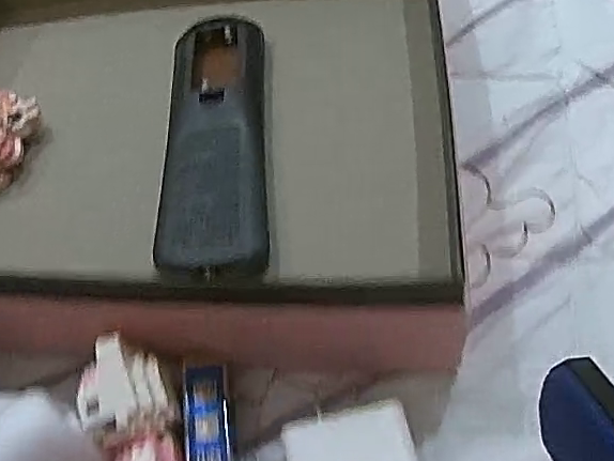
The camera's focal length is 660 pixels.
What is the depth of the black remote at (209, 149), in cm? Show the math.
True size ~ 4.3 cm
Edges: (166, 149), (265, 149)
Apparent size = 265 - 166 = 99 px
Distance from the camera = focal length * true size / apparent size = 660 * 4.3 / 99 = 28.7 cm
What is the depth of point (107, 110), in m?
0.32
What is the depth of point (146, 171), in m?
0.29
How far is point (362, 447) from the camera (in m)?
0.18
